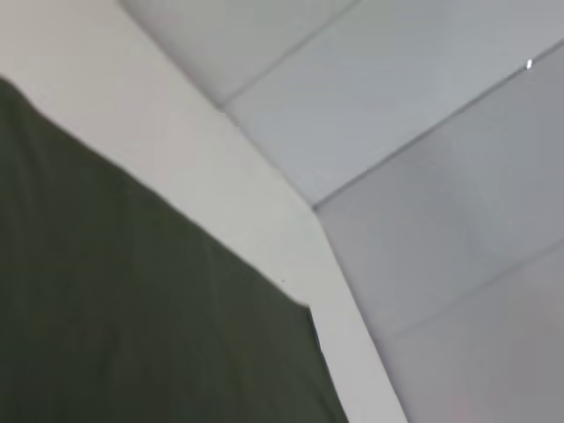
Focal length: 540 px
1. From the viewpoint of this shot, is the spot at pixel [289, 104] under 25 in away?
no
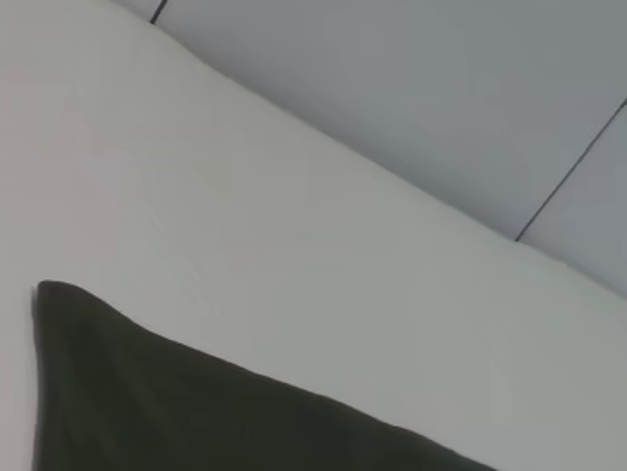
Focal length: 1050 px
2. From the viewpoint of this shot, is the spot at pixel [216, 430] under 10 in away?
no
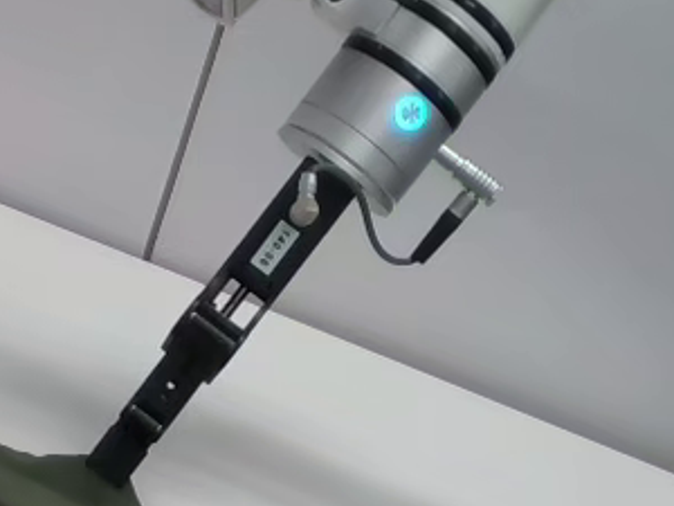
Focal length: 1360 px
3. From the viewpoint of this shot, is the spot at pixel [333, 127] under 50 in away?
yes
